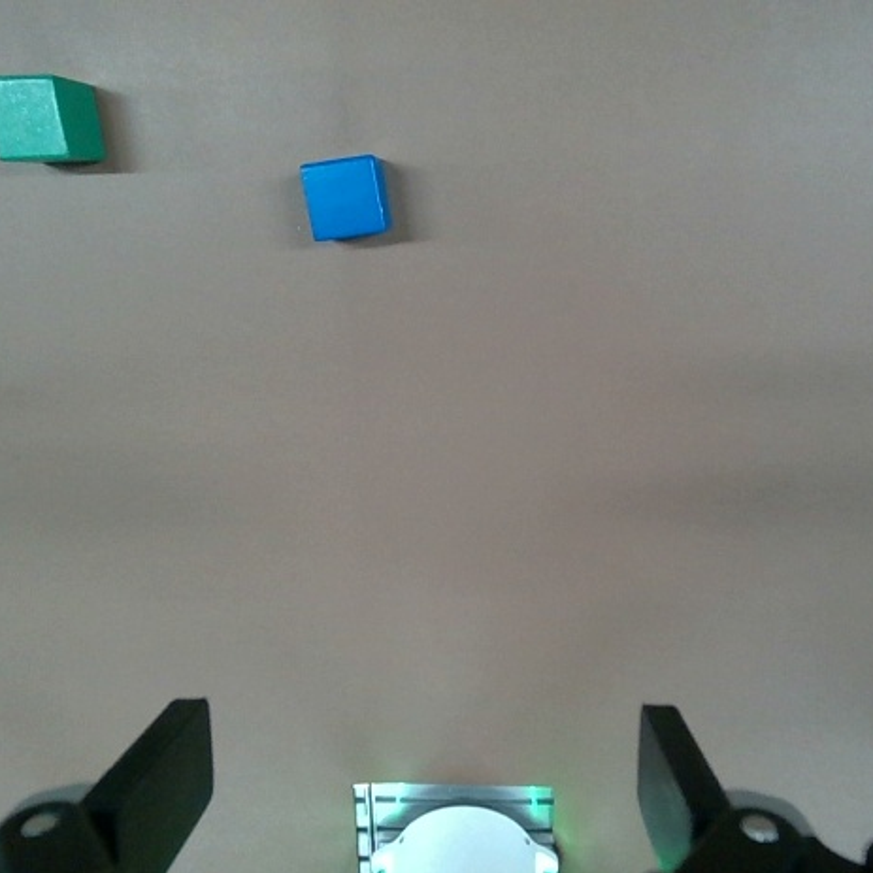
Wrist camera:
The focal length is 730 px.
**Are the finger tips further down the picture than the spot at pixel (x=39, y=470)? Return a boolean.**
True

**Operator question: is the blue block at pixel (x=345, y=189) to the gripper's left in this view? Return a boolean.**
True

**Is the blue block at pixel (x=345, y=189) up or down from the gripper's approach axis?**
up

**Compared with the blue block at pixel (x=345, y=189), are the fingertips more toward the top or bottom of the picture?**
Bottom

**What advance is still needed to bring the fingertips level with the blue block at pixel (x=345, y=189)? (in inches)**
13.5

